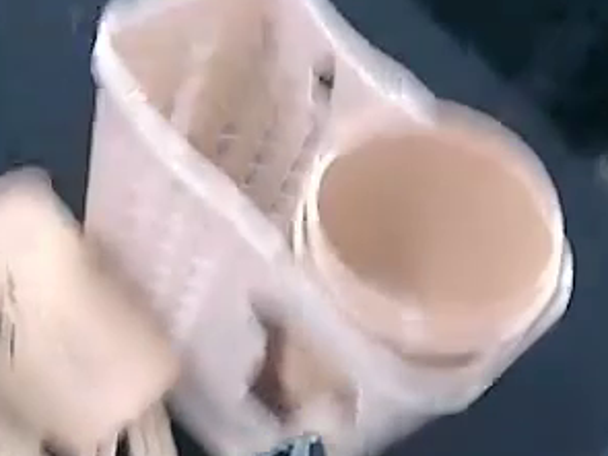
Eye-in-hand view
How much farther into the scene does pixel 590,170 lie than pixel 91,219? 16.9 cm, approximately.
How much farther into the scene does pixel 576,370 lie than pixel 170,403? 5.9 cm, approximately.
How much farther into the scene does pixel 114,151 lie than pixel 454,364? 4.1 cm, approximately.
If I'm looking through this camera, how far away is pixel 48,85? Depth: 44.1 cm.
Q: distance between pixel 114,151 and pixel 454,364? roughly 12.5 cm
